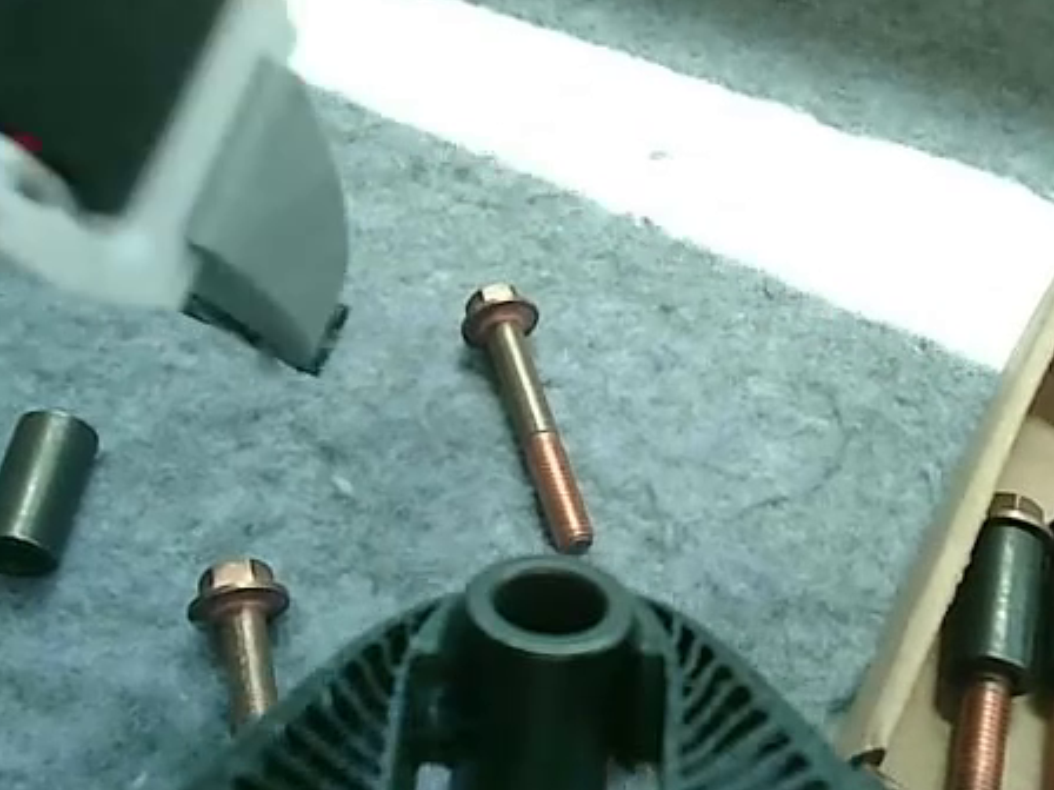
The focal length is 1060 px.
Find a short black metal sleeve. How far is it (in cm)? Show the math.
Position in the image: (38, 487)
Endpoints: (7, 573), (66, 414)
Span in pixels = √((66 - 7)² + (573 - 414)²) = 170 px
True span ≈ 3.7 cm
Distance = focal length × true span / span in pixels = 1060 × 3.7 / 170 = 23.1 cm
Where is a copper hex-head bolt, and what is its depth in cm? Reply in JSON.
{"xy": [499, 323], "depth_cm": 27.2}
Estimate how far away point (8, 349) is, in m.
0.271
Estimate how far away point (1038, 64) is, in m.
0.378
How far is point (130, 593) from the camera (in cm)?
23.4
